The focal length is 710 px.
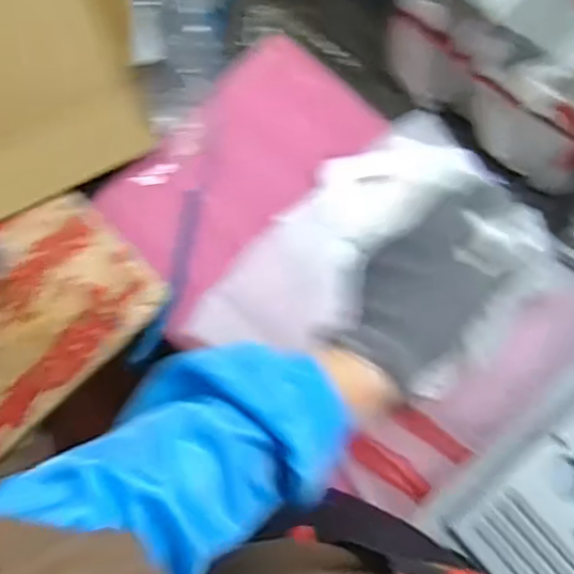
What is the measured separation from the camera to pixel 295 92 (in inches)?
27.35

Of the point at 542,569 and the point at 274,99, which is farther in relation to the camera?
the point at 274,99

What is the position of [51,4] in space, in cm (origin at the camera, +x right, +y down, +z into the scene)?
(-22.6, -27.2, 66.9)

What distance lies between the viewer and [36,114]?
2.167 feet

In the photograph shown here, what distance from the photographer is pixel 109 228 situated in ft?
2.106

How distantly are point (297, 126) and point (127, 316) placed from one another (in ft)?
0.806

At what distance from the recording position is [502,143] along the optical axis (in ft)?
2.088

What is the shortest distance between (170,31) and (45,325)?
297 millimetres

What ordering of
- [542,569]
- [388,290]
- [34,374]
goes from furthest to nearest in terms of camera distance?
1. [34,374]
2. [542,569]
3. [388,290]

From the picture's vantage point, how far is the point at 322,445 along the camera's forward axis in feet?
1.198

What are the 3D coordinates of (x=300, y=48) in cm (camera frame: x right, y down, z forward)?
(1.4, -23.9, 69.9)

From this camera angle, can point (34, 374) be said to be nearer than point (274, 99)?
Yes

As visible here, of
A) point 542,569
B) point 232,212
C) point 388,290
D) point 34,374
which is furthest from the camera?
point 232,212

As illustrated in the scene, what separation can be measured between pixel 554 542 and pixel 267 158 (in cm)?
41.2

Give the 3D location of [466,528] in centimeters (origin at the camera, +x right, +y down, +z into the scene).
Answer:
(13.1, 17.5, 52.6)

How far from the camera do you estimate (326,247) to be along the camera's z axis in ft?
2.065

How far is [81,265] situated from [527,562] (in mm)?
428

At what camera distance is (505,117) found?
23.92 inches

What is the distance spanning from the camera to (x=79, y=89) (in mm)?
669

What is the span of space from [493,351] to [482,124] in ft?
0.663

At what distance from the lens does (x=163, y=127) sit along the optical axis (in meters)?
0.671

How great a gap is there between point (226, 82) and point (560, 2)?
0.319 metres

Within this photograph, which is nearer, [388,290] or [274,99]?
[388,290]
